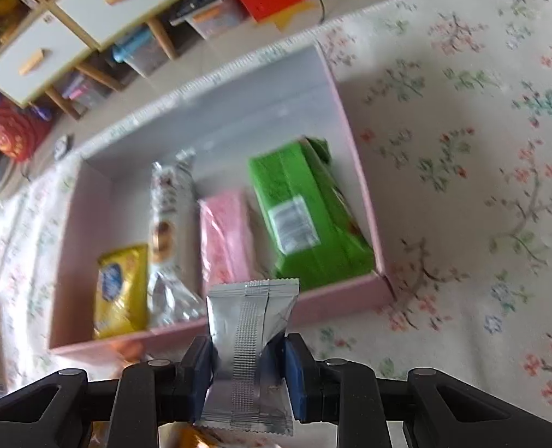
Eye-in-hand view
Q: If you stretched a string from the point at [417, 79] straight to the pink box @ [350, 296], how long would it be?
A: 176 mm
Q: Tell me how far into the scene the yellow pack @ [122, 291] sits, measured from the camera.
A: 275 mm
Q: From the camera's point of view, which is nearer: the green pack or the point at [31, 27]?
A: The green pack
